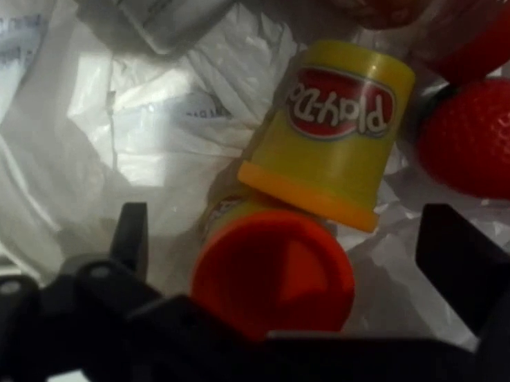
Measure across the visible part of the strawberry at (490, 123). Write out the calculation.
True span ≈ 4.2 cm
Edge pixels: (482, 198), (496, 78)
Apparent span = √((496 - 482)² + (198 - 78)²) = 121 px
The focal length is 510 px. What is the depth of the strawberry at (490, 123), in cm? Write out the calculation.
Depth = focal length × true span / apparent span = 510 × 4.2 / 121 = 17.7 cm
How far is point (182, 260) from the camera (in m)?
0.204
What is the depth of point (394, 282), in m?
0.215
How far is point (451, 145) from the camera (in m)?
0.178
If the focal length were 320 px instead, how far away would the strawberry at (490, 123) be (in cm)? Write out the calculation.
Depth = focal length × true span / apparent span = 320 × 4.2 / 121 = 11.1 cm
